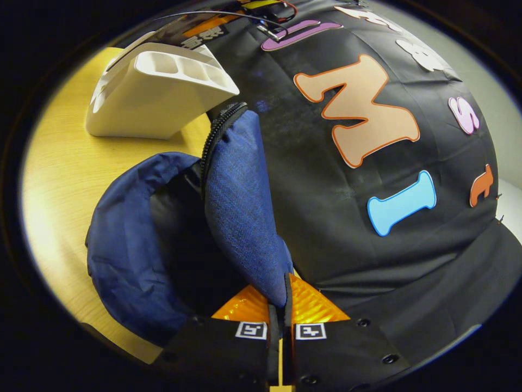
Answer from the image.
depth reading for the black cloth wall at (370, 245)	0.527 meters
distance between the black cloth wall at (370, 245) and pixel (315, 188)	0.326 meters
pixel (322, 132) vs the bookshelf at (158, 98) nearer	the bookshelf at (158, 98)
